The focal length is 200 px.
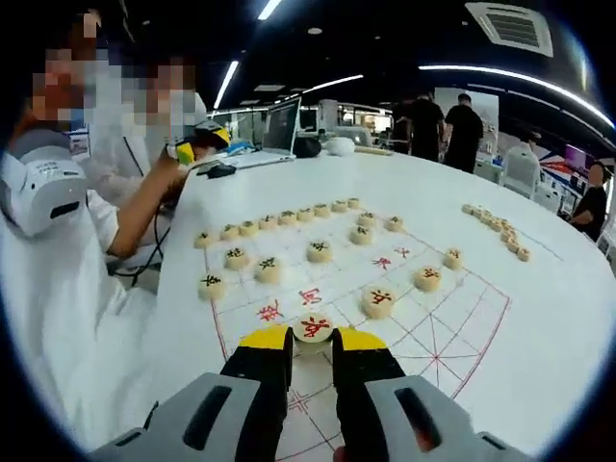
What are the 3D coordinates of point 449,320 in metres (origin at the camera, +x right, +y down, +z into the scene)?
(0.116, 0.072, 0.130)

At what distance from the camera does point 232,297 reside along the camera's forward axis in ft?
0.54

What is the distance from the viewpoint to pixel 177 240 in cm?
25.3

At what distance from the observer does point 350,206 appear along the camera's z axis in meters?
0.33

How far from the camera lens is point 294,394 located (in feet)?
0.31

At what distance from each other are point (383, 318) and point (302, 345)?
2.82 inches

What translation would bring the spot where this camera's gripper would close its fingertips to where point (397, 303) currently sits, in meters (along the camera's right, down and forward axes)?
(0.061, 0.004, 0.027)

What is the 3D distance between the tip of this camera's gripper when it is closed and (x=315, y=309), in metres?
0.03

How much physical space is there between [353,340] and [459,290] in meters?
0.14

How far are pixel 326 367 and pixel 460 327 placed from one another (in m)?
0.11

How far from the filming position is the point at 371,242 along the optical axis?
0.787ft

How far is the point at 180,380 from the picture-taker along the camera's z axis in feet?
0.29

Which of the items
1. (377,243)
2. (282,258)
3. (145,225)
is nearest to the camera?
(282,258)

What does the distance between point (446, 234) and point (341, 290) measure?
0.639 feet

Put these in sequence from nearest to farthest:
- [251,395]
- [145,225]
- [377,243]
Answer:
[251,395] < [377,243] < [145,225]

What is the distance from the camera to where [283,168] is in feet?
2.10

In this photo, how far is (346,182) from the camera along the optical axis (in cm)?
47.7

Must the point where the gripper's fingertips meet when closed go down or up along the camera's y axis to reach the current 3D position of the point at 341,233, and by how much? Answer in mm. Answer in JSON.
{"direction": "up", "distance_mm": 56}

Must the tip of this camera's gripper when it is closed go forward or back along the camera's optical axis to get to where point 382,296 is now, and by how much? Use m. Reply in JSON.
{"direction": "forward", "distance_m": 0.020}

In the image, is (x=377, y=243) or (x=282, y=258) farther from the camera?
(x=377, y=243)

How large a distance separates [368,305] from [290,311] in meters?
0.06

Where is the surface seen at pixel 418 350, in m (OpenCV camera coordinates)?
(0.076, 0.083, 0.112)

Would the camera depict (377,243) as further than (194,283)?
Yes

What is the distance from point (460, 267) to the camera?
0.19 metres

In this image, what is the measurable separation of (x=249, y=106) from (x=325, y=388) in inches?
255.28

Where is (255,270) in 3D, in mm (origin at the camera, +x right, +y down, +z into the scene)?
(-55, 37, 197)

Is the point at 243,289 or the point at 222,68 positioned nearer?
the point at 243,289
